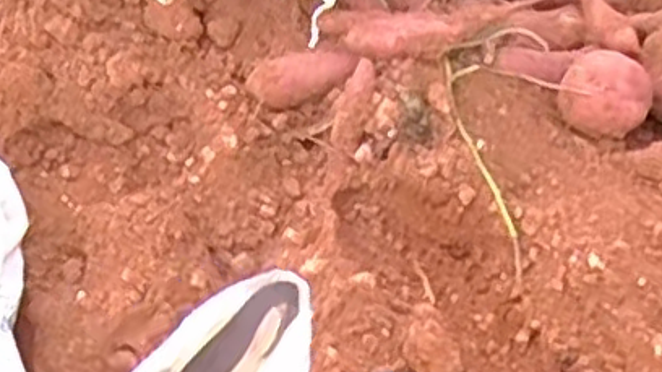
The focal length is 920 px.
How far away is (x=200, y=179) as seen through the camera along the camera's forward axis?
95.3 centimetres

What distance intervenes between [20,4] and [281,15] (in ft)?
0.987

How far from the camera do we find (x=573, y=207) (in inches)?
35.49

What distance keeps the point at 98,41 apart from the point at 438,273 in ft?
1.494

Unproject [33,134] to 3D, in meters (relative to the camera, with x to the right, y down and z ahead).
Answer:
(-0.329, -0.057, 1.017)

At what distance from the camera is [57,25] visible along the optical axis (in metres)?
1.019

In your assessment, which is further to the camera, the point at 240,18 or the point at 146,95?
the point at 240,18

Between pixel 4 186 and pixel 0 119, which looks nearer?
pixel 4 186

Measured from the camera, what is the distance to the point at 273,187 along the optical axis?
3.217 feet

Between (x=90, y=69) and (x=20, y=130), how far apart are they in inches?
4.28

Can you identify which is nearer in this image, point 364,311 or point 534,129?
point 364,311

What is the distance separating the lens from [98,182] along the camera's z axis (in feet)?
3.289

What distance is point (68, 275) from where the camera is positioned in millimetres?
923

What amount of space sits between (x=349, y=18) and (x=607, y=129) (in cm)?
30.6

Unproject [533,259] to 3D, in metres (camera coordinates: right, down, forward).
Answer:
(0.190, 0.069, 0.873)

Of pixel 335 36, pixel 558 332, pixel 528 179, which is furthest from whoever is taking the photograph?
pixel 335 36

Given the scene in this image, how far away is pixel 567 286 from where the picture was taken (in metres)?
0.849

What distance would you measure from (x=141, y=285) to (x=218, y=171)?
0.484 ft

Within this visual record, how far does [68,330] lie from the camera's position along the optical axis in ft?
2.927

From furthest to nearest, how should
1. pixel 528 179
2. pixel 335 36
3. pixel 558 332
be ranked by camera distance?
1. pixel 335 36
2. pixel 528 179
3. pixel 558 332

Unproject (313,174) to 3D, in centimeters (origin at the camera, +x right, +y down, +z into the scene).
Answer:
(-1.8, -1.2, 100.0)

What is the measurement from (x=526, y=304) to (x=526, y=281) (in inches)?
0.86

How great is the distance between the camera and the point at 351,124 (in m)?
0.979
